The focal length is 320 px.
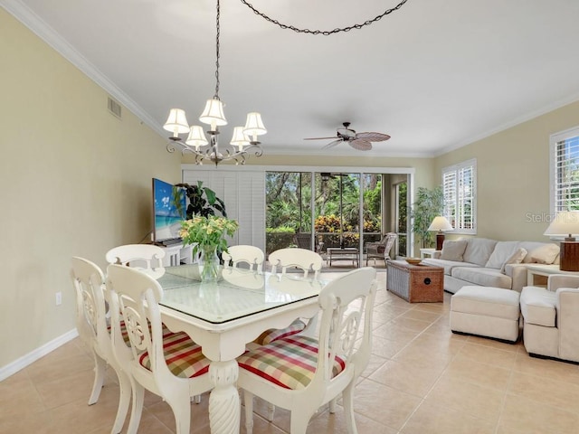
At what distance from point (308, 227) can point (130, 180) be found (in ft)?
12.5

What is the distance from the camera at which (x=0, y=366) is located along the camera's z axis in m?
2.24

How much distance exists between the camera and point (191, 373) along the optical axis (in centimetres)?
146

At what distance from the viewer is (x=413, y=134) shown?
18.6 feet

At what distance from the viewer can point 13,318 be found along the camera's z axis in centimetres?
236

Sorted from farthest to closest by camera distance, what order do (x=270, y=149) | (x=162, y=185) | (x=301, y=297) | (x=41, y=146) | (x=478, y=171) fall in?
1. (x=270, y=149)
2. (x=478, y=171)
3. (x=162, y=185)
4. (x=41, y=146)
5. (x=301, y=297)

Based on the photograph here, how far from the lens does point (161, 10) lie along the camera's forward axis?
2.32 metres

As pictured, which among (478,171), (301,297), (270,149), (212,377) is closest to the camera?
(212,377)

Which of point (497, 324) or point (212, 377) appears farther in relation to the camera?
point (497, 324)

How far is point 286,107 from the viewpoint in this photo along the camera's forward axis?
14.3 ft

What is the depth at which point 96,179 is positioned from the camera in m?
3.42

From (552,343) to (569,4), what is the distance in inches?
101

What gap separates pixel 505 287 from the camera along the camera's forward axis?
3.89m

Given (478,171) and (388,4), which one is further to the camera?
(478,171)

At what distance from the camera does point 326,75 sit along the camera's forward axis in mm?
3373

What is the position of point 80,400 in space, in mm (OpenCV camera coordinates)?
(-1316, 1162, 2008)

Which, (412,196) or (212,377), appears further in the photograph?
(412,196)

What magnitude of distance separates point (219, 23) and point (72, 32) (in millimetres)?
1266

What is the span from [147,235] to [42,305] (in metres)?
2.18

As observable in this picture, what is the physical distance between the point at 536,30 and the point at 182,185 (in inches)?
184

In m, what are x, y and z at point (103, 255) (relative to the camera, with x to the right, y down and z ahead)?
(-2.10, 0.43, 3.59)

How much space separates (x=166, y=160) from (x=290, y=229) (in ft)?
9.56

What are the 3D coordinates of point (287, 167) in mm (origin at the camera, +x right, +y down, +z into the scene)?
(-49, -1072, 6914)
